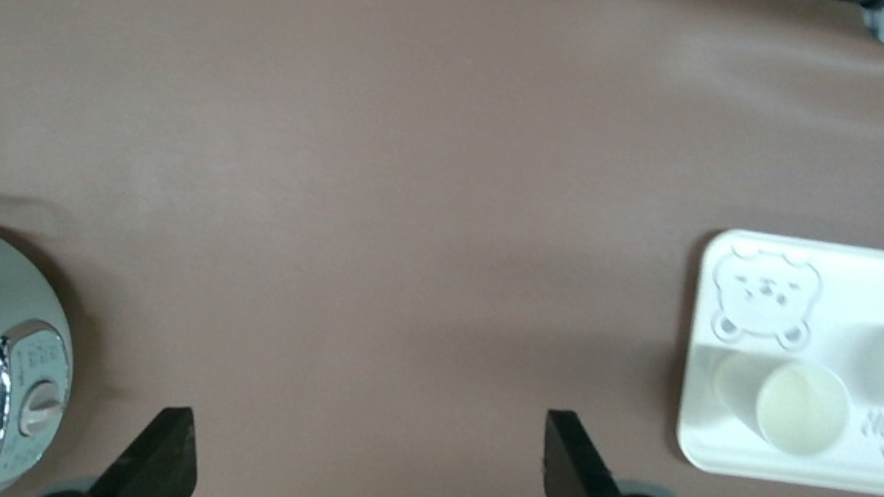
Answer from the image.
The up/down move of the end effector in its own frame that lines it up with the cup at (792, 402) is 0.109 m down.
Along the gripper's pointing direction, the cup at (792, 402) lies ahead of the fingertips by 0.289 m.
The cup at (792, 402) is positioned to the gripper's right.
